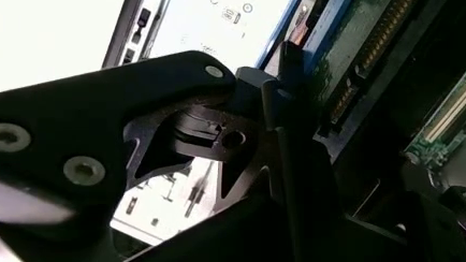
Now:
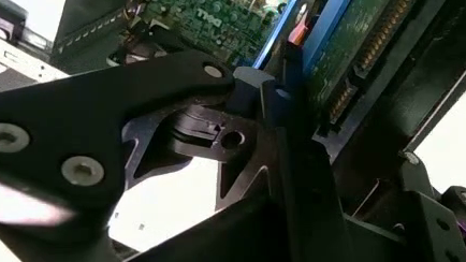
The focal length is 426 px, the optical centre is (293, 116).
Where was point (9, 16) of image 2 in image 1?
hidden
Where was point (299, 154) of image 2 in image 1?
on the gripper
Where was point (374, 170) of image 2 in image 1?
moved
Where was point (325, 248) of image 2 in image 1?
on the gripper
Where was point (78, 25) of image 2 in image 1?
hidden
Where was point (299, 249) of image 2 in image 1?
on the gripper
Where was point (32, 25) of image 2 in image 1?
hidden
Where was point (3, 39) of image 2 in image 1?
hidden
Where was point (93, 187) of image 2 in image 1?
on the gripper
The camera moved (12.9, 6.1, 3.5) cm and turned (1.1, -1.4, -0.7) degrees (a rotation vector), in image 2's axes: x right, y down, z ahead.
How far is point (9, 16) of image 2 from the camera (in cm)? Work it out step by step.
Same point in image 1: hidden, so can't triangulate
Depth ~ 29.3 cm
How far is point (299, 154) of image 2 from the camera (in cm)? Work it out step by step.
Same point in image 1: it moves with the camera, so can't triangulate
Depth ~ 9.4 cm
